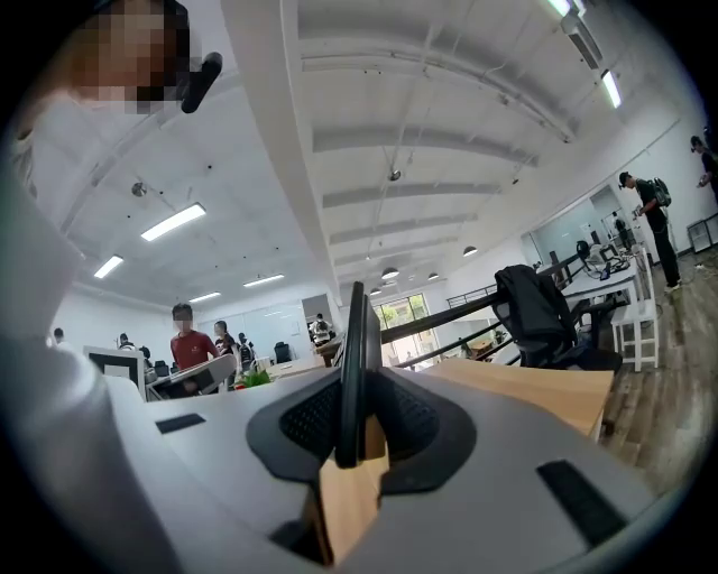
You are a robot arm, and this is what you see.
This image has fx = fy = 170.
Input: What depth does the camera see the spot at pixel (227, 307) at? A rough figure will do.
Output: Approx. 533 centimeters.
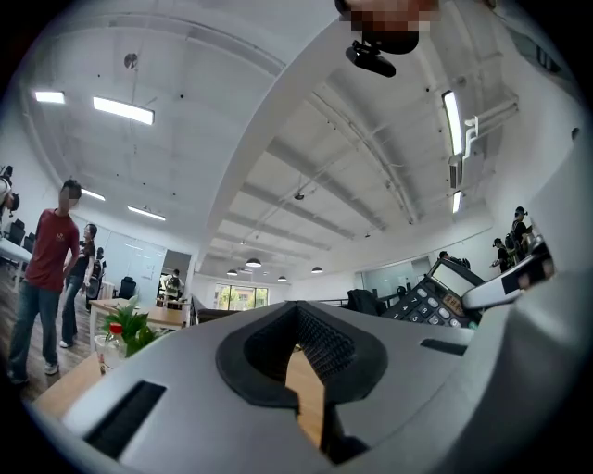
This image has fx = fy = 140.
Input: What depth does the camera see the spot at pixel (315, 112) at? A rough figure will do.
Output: Approx. 188 centimeters.
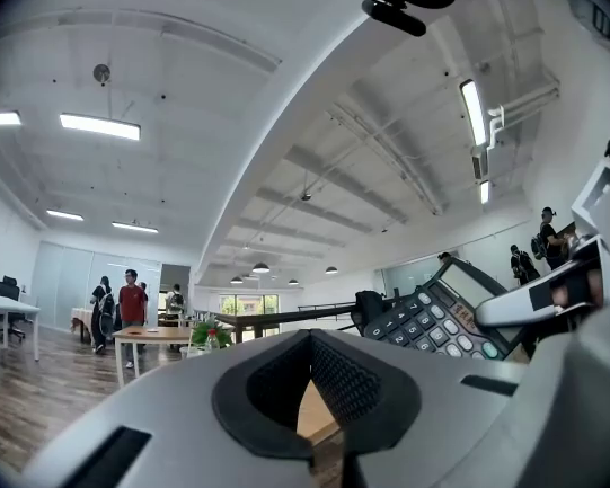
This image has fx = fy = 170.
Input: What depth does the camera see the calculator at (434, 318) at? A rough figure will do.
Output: Approx. 15 centimeters.
